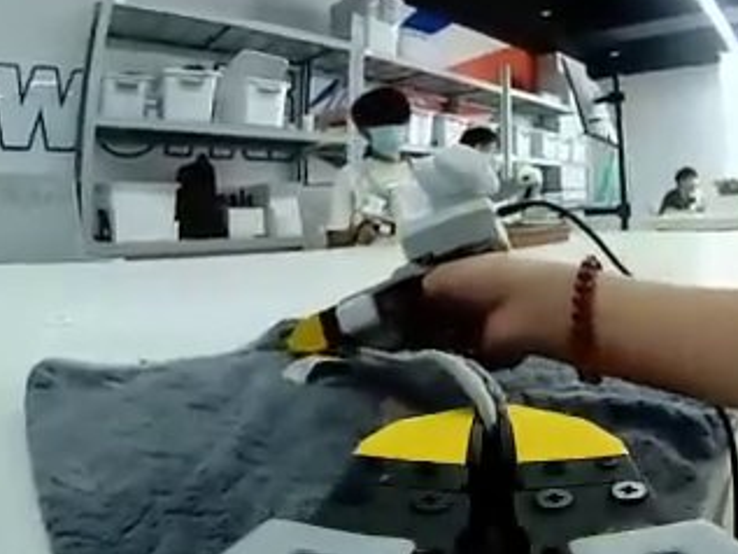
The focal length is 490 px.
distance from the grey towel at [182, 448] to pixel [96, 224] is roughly 249.4 cm
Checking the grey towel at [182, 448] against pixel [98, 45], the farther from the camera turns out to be pixel [98, 45].
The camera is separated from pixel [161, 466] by 21.2 cm.
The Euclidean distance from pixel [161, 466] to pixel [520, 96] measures 414.7 cm.
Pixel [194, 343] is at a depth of 43.9 cm.
